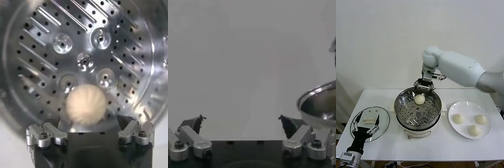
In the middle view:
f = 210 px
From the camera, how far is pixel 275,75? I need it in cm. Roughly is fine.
63 centimeters
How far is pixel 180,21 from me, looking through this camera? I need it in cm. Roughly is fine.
57 centimeters
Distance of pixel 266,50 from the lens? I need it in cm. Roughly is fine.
61 centimeters
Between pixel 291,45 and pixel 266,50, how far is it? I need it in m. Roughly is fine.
0.08 meters
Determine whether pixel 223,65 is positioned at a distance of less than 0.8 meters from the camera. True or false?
true
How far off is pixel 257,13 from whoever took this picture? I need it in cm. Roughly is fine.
59 centimeters
